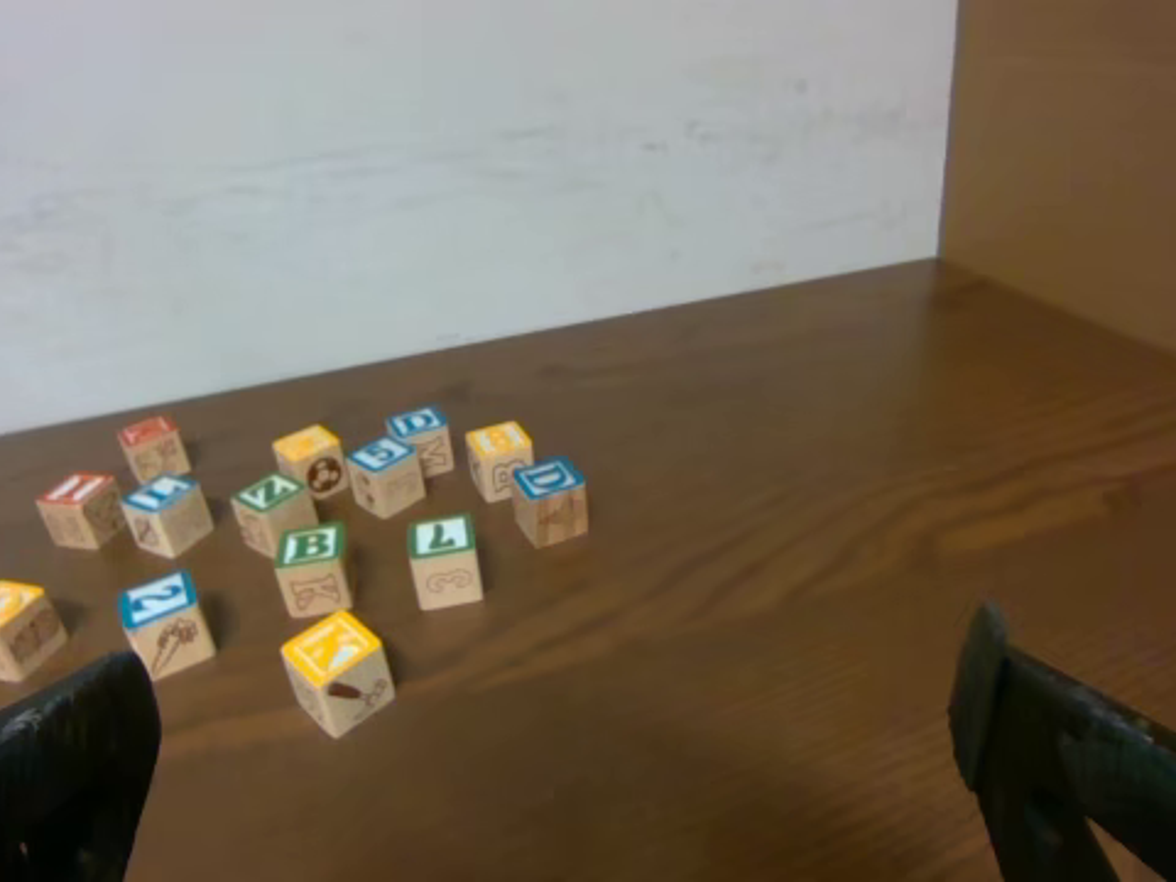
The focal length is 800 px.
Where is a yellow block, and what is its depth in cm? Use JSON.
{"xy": [339, 640], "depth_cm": 31.0}
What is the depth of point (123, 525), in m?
0.45
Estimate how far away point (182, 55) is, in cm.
49.4
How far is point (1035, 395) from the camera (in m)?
0.49
